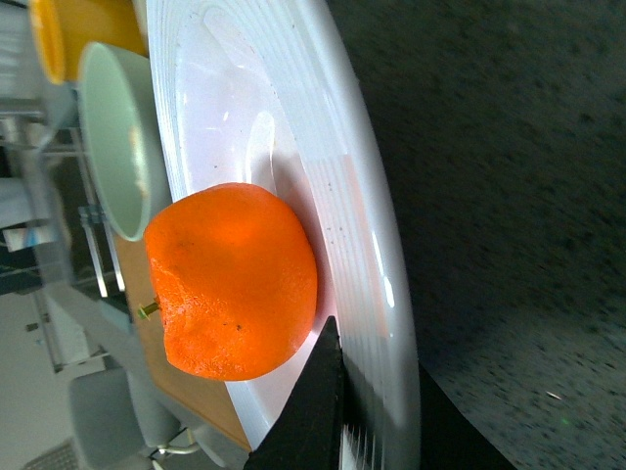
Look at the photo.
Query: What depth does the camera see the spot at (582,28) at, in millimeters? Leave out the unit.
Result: 101
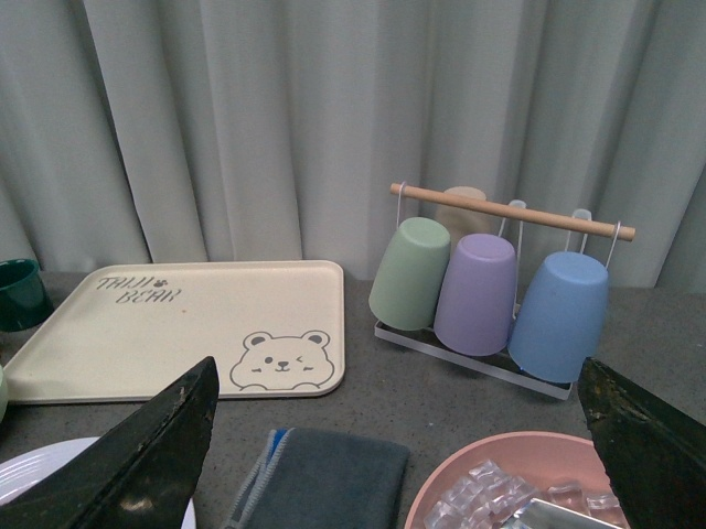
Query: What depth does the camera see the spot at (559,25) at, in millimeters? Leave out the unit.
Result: 522
